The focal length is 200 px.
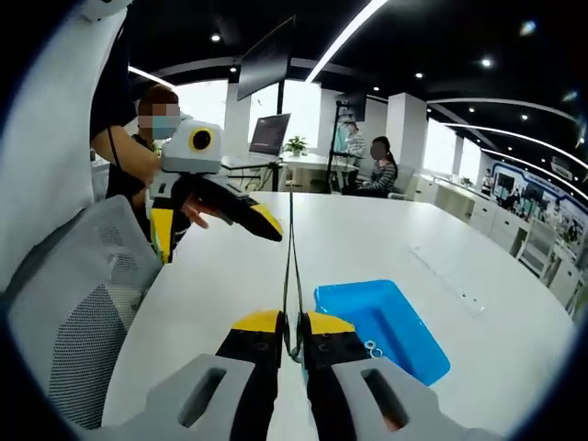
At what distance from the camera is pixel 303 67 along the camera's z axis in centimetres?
309.1

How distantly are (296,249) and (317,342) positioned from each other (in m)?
0.342

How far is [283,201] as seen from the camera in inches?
28.17

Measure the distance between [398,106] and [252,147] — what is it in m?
4.022

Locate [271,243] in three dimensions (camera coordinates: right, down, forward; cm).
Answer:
(-5.2, 4.4, 42.8)

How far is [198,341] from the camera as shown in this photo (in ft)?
0.616

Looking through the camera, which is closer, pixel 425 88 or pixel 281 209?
pixel 281 209

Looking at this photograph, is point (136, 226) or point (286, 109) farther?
point (286, 109)

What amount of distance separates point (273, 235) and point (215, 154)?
0.404ft

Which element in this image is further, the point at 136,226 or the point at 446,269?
the point at 446,269

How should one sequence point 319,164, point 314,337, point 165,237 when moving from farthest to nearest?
point 319,164
point 165,237
point 314,337

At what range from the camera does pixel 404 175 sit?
2.008 m

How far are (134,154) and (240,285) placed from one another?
270 mm

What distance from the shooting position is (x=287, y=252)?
0.403 metres

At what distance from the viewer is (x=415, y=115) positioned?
10.394 ft

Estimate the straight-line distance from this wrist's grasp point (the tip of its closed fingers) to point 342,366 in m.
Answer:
0.073

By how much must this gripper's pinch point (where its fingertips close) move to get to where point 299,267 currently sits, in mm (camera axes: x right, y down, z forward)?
(4, 20, 232)

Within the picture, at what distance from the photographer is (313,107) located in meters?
3.925

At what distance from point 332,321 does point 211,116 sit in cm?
491.7

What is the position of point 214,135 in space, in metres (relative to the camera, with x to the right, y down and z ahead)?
(-0.095, -0.105, 0.198)

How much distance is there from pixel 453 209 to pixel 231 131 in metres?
4.730

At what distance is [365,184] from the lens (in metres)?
2.223

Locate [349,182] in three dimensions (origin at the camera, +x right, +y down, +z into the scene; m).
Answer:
(0.727, -0.556, 2.466)

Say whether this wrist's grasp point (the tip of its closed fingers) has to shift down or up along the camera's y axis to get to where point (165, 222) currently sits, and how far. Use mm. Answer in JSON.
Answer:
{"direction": "up", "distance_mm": 63}

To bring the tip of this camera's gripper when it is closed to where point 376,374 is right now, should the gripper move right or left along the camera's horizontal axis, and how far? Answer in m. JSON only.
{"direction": "right", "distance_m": 0.025}

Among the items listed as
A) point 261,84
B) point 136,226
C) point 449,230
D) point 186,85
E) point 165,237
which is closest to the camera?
point 165,237

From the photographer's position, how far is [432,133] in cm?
383.2
